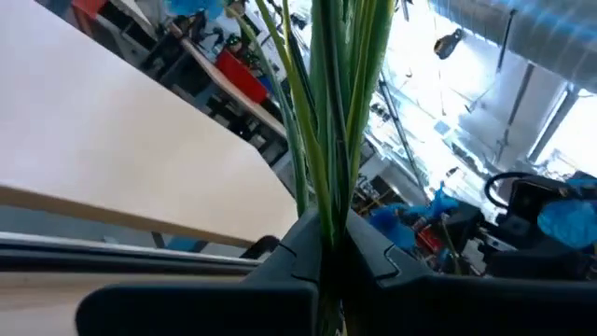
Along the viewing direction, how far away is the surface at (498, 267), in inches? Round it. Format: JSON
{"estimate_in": 10}
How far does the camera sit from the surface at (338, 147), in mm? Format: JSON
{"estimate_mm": 89}
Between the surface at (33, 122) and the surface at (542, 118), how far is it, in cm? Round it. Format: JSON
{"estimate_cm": 393}
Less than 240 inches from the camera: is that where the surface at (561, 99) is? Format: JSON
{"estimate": true}
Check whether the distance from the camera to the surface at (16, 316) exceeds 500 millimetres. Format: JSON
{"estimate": false}
